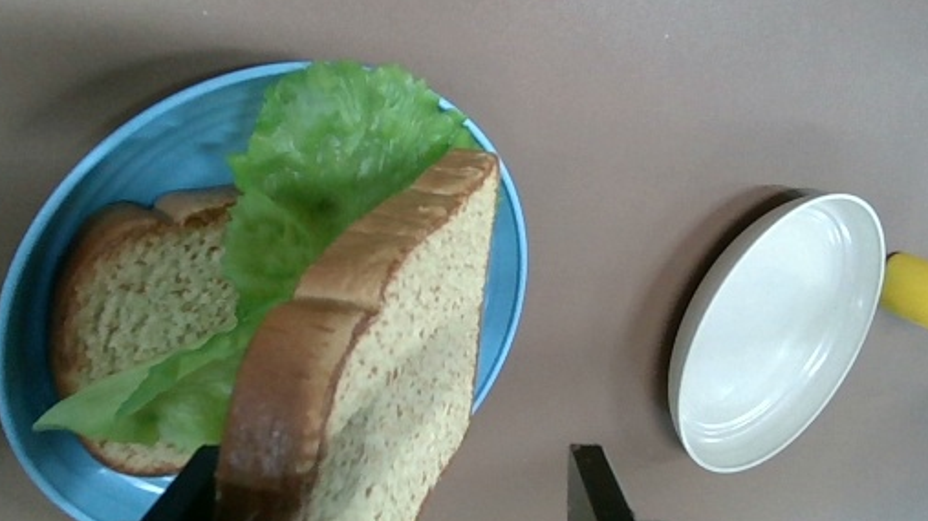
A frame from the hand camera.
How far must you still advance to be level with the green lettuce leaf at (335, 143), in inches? Estimated 3.2 inches.
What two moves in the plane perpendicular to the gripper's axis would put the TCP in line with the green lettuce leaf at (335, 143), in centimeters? The gripper should go 2.7 centimeters to the left and 7.6 centimeters up.
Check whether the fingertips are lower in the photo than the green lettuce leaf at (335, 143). Yes.
